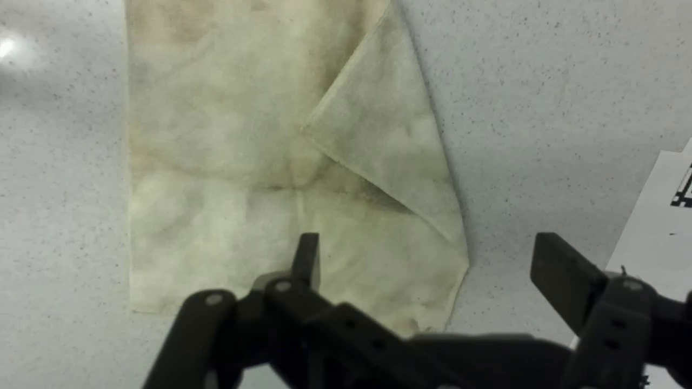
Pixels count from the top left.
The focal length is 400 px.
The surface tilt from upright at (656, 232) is 90 degrees.
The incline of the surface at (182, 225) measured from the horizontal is 5 degrees.
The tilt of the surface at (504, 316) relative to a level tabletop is 0 degrees.
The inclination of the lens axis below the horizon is 66 degrees.
